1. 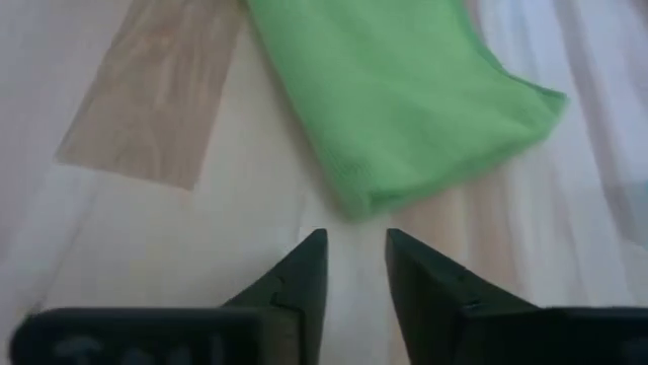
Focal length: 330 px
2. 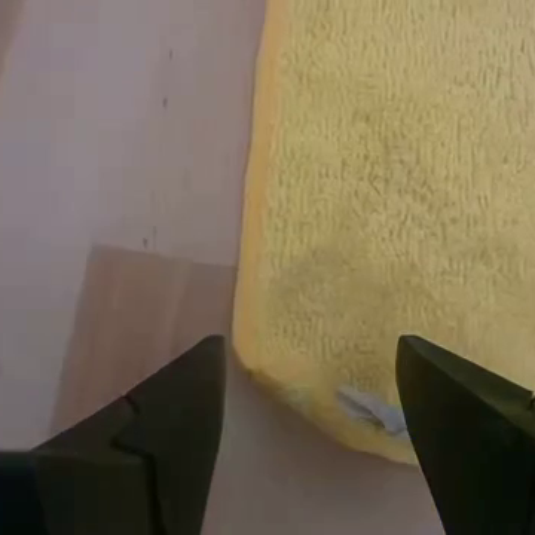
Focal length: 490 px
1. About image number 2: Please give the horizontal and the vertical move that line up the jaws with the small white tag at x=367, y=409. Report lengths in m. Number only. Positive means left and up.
(-0.014, -0.018)
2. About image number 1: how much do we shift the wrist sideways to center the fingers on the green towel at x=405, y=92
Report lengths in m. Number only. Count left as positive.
-0.032
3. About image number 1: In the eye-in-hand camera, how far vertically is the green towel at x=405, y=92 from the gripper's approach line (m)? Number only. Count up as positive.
0.040
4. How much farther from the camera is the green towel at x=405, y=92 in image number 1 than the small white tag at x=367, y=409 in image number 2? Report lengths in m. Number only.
0.053
